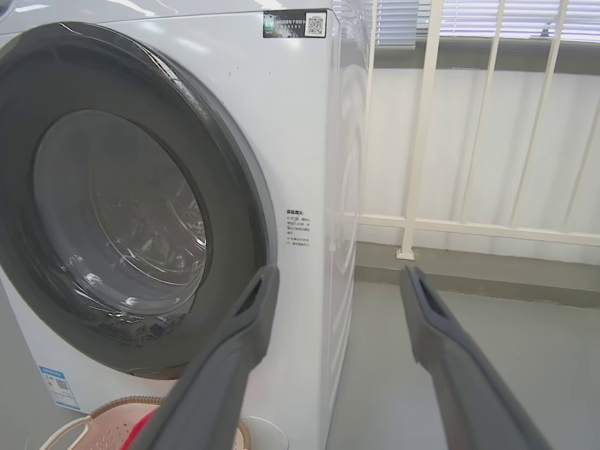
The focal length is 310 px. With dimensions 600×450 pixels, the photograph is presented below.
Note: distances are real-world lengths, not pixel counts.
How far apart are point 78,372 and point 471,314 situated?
1.046 meters

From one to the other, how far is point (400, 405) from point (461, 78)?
1037 millimetres

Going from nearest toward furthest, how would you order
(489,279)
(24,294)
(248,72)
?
(248,72) → (24,294) → (489,279)

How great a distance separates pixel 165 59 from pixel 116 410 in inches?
22.21

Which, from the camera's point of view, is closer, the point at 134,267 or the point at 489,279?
the point at 134,267

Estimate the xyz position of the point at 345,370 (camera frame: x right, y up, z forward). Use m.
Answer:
(0.113, -0.364, 0.751)

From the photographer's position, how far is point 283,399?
0.476m

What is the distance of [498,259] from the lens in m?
1.171

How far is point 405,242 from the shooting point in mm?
1136

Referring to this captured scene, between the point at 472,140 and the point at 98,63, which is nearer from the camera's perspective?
the point at 98,63

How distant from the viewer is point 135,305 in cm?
52.5

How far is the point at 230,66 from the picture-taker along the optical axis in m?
0.341

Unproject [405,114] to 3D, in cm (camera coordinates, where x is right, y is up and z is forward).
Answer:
(37.5, 39.4, 104.8)

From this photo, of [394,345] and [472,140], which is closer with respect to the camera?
[394,345]

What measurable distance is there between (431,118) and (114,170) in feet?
3.306

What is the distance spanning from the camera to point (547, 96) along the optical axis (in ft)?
3.024

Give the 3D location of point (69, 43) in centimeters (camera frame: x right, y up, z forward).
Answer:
(-24.6, 19.4, 33.4)

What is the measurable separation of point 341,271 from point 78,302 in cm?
42.7

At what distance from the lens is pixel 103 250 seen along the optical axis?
1.848 ft

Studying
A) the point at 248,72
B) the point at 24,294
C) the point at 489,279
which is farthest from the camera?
the point at 489,279

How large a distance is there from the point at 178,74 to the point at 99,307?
1.308 ft

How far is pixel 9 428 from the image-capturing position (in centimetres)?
66.1

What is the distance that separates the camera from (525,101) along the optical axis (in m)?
0.973
